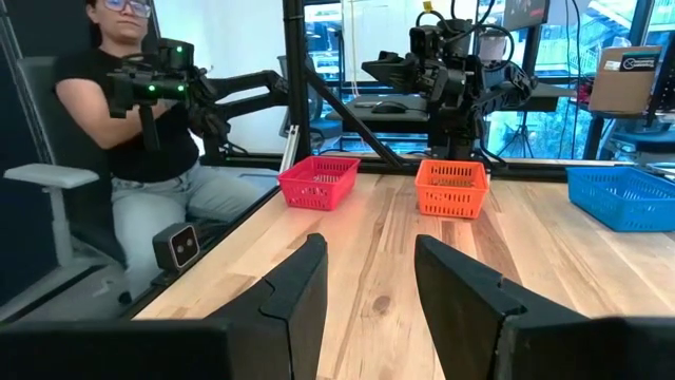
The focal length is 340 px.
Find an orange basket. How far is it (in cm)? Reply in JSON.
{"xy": [458, 177], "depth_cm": 65.8}
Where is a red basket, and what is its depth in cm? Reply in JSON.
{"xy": [317, 183], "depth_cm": 57.3}
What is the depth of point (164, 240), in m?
0.40
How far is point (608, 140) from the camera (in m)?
2.59
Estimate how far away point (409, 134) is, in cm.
119.0
